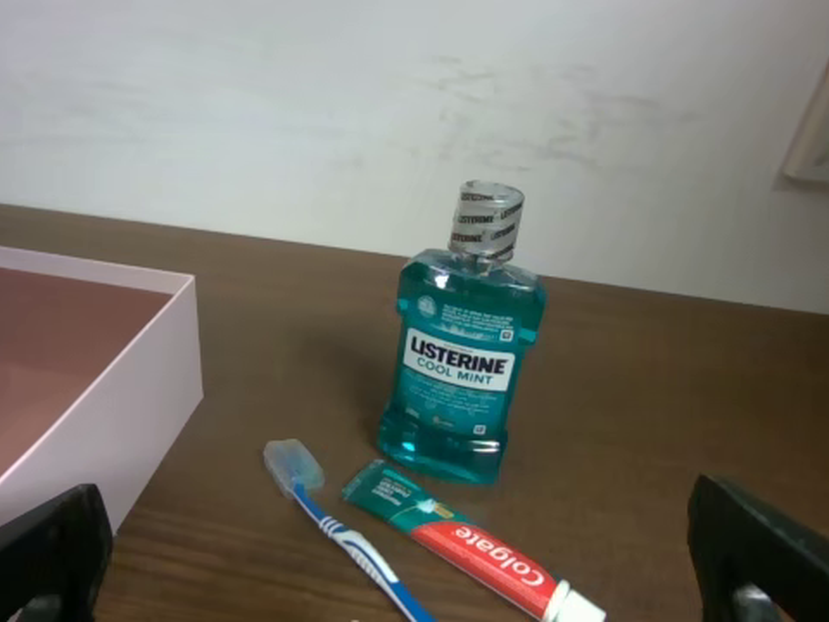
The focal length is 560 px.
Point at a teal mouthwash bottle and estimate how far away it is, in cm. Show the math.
Location: (470, 296)
Edge pixels: (399, 311), (531, 346)
Apparent span = √((531 − 399)² + (346 − 311)²) = 137 px
True span ≈ 7.1 cm
Distance = focal length × true span / apparent span = 560 × 7.1 / 137 = 29.0 cm
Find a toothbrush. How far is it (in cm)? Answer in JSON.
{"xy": [289, 460], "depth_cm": 32.8}
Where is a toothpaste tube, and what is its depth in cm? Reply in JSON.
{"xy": [380, 491], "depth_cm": 31.2}
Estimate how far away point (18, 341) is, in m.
0.379
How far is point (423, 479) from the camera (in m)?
0.336
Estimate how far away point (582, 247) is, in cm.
60.8
